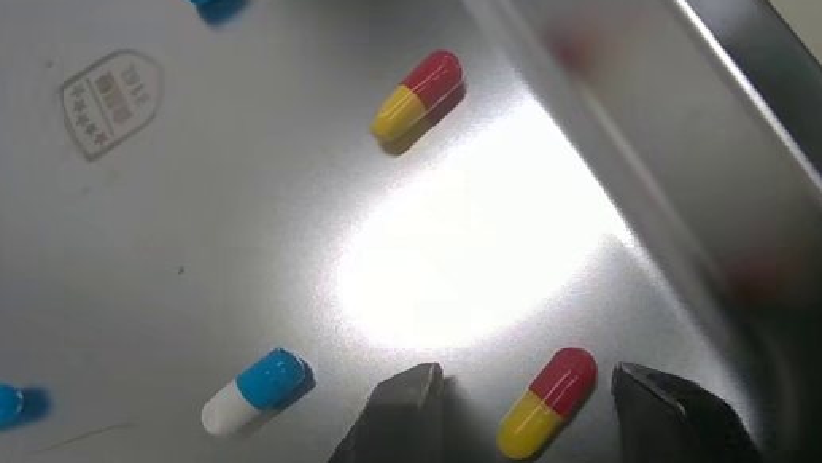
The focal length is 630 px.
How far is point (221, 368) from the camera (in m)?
0.115
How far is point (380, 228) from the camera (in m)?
0.114
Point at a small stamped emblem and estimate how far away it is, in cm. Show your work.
Pixel: (112, 99)
Edge pixels: (67, 129), (160, 68)
Size in pixels = √((160 − 67)² + (129 − 68)²) = 111 px
Actual size ≈ 2.3 cm
Depth = focal length × actual size ÷ size in pixels = 630 × 2.3 ÷ 111 = 13.1 cm
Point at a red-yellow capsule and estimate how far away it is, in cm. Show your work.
Pixel: (563, 382)
Edge pixels: (505, 454), (589, 353)
Size in pixels = √((589 − 505)² + (454 − 353)²) = 131 px
Actual size ≈ 2.2 cm
Depth = focal length × actual size ÷ size in pixels = 630 × 2.2 ÷ 131 = 10.6 cm
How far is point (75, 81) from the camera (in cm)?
12.9
